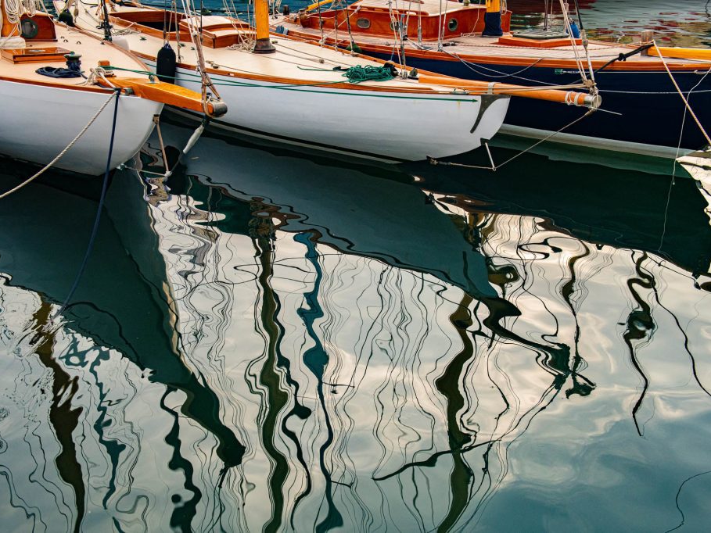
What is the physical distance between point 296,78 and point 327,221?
2395 mm

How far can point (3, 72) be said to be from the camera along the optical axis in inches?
315

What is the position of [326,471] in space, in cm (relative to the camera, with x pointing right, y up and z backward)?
(-16, -116, -405)

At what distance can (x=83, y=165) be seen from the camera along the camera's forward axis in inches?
313

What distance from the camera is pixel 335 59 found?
10.2 metres

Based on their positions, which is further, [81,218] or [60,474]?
[81,218]

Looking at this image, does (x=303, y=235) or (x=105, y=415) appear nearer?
(x=105, y=415)

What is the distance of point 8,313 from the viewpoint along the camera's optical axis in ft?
18.3

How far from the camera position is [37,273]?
6.23 m

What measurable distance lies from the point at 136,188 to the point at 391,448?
523cm

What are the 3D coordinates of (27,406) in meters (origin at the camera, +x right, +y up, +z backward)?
(-2.06, -0.88, -4.50)

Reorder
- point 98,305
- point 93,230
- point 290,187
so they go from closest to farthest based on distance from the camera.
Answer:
point 98,305
point 93,230
point 290,187

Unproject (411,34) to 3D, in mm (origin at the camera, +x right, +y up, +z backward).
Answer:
(898, 3750, -11632)

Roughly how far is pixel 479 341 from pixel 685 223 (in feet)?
11.7

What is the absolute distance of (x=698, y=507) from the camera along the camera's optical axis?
3.82m

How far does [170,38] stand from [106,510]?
8731 millimetres

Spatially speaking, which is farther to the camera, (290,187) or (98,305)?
(290,187)

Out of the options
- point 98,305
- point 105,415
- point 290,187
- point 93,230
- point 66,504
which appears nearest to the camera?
point 66,504

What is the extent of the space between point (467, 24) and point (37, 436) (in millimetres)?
9967

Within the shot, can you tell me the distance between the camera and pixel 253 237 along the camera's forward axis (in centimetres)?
709

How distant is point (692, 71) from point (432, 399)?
652 centimetres

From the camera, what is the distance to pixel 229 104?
31.3 feet

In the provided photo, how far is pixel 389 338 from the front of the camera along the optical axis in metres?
5.40
